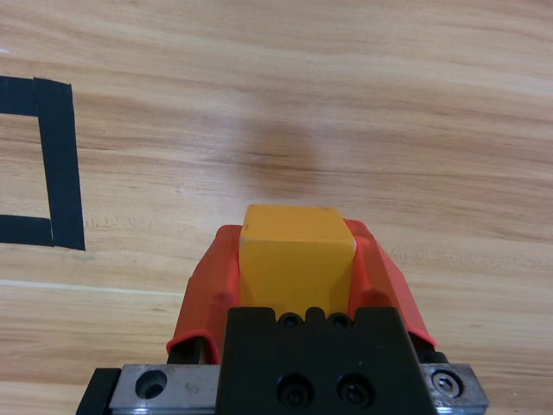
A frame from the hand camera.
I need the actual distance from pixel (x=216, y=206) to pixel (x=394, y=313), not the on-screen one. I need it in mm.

149 millimeters.

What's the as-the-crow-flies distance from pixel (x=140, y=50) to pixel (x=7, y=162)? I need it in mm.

105 millimeters.

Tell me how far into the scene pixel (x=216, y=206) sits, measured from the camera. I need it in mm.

212 millimeters.

